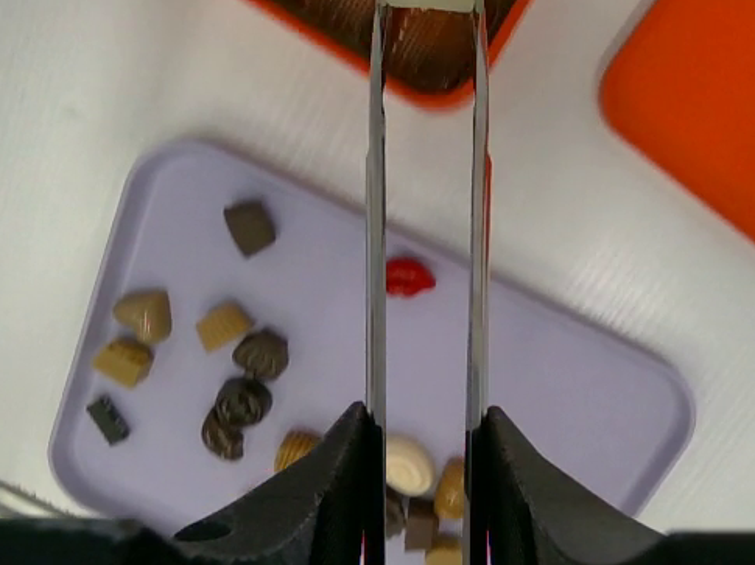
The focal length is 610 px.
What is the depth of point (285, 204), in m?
0.298
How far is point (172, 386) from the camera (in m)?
0.330
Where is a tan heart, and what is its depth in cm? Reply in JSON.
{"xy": [143, 312], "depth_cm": 30.8}
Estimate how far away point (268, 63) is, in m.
0.280
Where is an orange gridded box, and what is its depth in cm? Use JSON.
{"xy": [327, 5], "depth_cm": 26.5}
